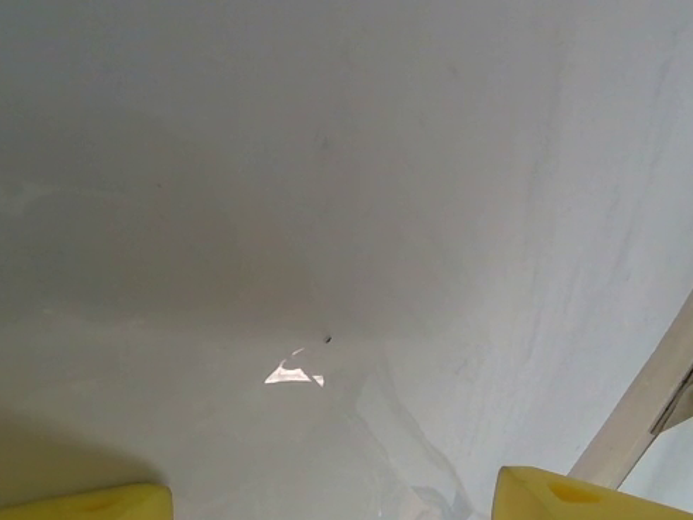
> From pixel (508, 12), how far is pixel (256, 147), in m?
Approximately 0.045 m.
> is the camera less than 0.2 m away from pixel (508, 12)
Yes.
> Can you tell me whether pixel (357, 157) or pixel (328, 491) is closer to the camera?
Pixel (357, 157).
